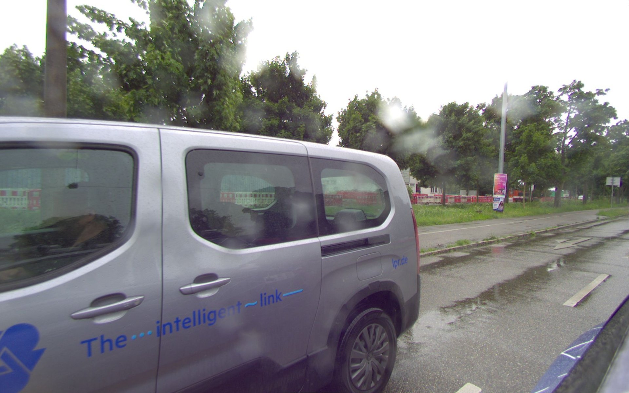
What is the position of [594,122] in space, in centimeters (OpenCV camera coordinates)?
(2575, -609, 2951)

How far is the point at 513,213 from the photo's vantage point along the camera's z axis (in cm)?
2238

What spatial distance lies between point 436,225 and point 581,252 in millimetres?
6087

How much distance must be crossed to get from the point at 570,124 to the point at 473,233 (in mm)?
30510

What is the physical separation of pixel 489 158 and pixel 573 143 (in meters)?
8.83

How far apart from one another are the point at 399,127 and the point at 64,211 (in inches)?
504

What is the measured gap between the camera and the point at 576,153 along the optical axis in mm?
34448

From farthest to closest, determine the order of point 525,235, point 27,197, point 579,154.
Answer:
point 579,154 > point 525,235 > point 27,197

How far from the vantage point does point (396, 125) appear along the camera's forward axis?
12788 millimetres

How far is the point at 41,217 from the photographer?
1158 millimetres

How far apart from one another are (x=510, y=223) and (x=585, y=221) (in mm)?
6933

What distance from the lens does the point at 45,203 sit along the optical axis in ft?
4.03

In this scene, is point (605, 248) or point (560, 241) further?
point (560, 241)

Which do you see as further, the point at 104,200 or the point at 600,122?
the point at 600,122

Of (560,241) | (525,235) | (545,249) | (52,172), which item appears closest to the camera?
(52,172)

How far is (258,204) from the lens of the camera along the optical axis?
208 cm

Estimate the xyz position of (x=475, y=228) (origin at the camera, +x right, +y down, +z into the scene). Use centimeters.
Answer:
(702, 144, 1379)

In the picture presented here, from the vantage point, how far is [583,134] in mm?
31171

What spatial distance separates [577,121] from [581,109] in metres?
3.21

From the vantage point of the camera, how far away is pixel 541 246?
9.87 m

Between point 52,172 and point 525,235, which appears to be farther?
point 525,235

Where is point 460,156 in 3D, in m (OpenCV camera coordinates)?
(14.15, -3.35, 30.73)

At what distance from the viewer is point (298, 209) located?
12.6ft
